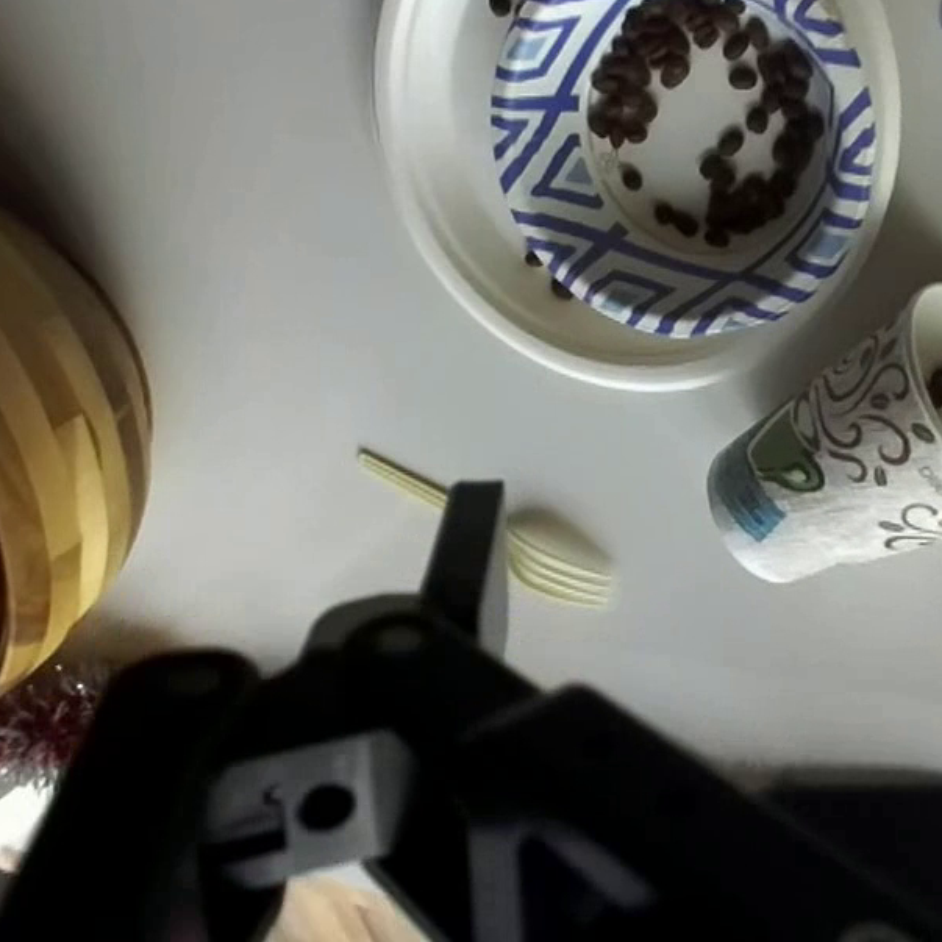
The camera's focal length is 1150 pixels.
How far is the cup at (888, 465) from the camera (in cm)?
40.1
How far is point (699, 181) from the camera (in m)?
0.457
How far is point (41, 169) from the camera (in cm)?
63.1
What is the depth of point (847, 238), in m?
0.404
